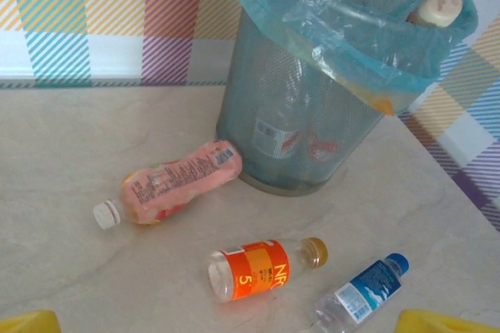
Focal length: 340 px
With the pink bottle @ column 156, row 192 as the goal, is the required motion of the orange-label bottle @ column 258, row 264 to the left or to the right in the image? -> left
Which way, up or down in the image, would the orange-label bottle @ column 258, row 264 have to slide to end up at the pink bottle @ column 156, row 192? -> up
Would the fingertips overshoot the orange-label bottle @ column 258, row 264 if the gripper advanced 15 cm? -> no
